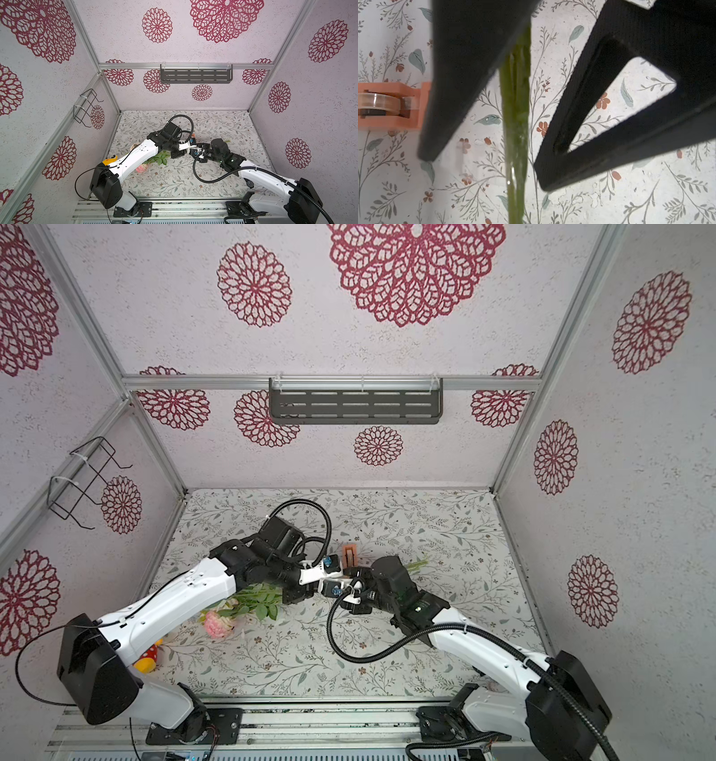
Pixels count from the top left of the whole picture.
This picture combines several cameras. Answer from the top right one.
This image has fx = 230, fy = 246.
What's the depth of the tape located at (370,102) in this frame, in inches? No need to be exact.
9 in.

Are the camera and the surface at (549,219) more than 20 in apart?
No.

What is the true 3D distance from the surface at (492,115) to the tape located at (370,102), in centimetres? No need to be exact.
12 cm.

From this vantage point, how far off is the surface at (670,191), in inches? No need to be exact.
10 in.

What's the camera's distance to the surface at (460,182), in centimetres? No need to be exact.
27 cm.

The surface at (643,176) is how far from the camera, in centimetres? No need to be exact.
26 cm.

